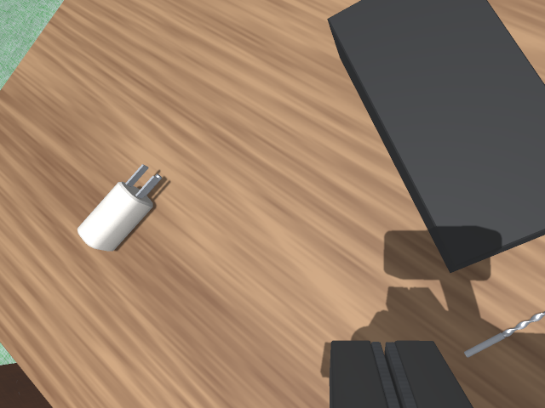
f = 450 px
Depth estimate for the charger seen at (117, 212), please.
11.8 inches.
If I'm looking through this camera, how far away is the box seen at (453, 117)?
9.0 inches.
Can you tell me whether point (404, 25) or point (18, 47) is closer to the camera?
Point (404, 25).
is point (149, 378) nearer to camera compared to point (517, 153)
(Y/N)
N.
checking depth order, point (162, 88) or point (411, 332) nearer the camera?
Point (411, 332).
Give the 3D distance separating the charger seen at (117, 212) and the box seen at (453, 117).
8.5 inches.
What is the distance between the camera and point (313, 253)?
11.1 inches.
